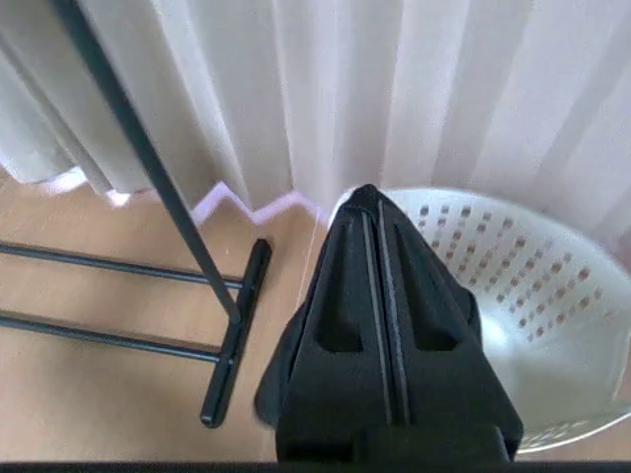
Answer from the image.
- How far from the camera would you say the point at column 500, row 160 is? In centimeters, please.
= 75.5
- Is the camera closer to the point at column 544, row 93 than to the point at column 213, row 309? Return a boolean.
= true
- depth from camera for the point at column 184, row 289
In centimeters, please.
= 93.6
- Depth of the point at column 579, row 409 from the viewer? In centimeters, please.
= 55.7
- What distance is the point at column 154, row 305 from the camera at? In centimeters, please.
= 91.7
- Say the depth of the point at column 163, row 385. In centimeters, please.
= 82.0
